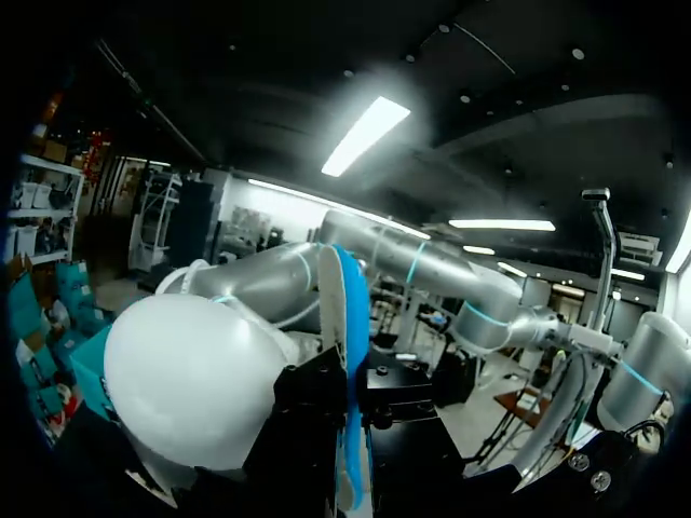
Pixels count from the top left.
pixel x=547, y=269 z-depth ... 4.29 m.
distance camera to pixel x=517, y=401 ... 0.87 m.
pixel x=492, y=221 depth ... 3.40 m.
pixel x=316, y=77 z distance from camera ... 1.86 m.
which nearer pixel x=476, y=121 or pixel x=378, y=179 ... Pixel x=476, y=121.
